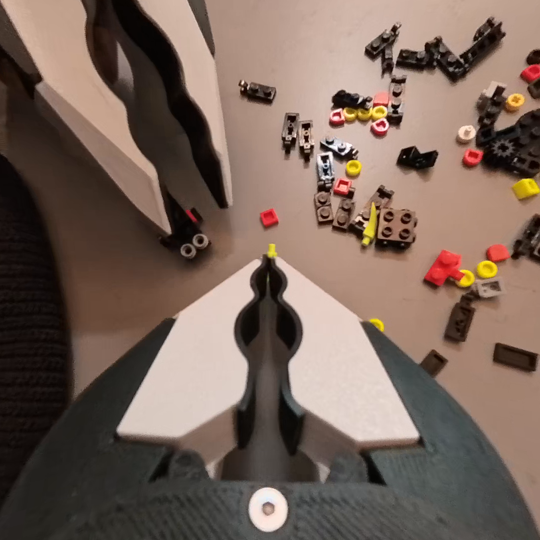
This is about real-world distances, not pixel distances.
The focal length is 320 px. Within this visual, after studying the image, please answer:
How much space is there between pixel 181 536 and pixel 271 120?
195 mm

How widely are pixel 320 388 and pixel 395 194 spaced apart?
5.08 inches

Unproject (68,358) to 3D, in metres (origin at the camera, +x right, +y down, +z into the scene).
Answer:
(-0.106, 0.047, 0.168)

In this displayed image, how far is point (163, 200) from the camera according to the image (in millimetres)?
135

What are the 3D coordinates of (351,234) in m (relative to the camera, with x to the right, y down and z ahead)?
(0.042, -0.018, 0.166)

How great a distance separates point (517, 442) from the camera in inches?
5.10

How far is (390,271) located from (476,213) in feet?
0.17

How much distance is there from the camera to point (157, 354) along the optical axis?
0.08 meters

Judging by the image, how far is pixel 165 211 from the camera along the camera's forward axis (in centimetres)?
13.7

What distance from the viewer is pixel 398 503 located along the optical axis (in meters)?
0.05

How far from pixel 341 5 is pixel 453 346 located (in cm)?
21.3

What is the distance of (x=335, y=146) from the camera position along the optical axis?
179 millimetres

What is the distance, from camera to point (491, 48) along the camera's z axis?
0.18 meters

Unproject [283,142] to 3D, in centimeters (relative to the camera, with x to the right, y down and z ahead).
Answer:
(0.8, -7.1, 18.4)

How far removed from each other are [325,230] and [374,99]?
0.08m

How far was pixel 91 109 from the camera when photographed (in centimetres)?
11.7

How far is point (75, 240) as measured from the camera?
0.19m
